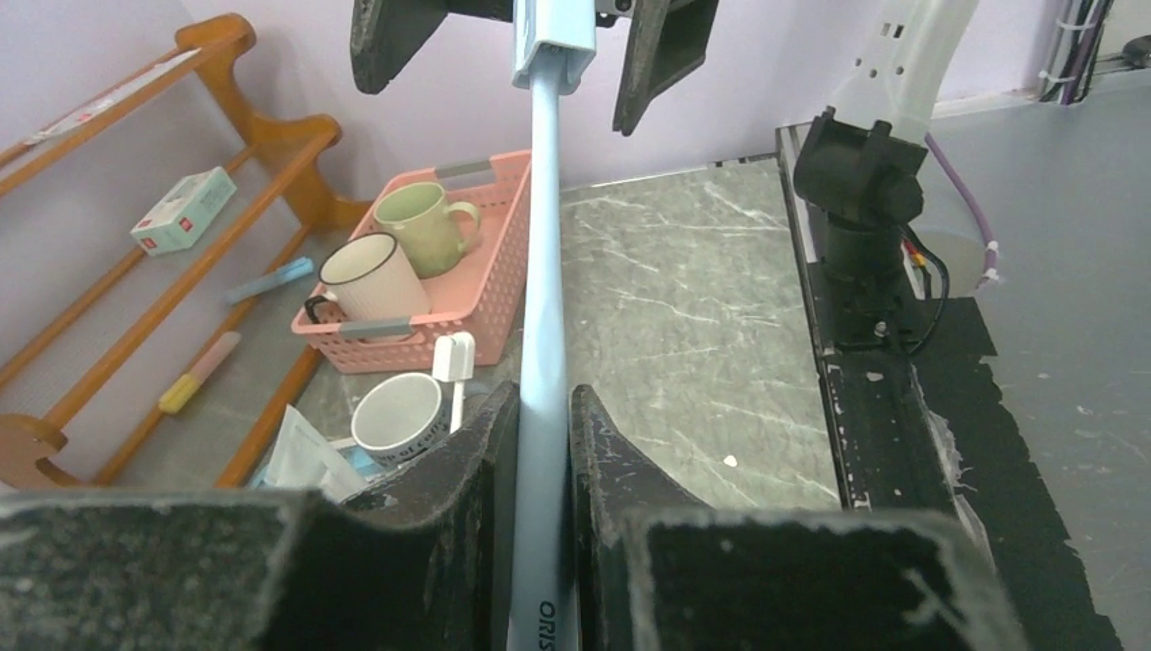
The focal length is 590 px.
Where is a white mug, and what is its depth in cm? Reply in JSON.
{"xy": [401, 419], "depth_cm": 44.8}
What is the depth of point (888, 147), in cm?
41.8
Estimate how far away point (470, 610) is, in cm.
6.8
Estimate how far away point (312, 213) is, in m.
0.867
